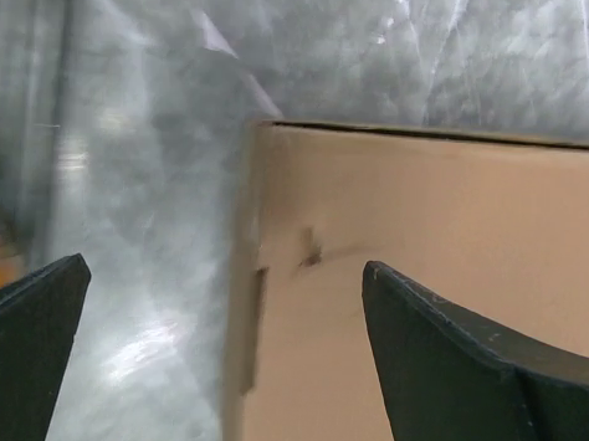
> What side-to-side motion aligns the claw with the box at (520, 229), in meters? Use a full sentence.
The TCP must translate sideways to align with the box at (520, 229), by 0.138 m right.
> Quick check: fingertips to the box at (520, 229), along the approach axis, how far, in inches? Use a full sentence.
The forward distance from the fingertips along the gripper's axis to the box at (520, 229) is 2.4 in.
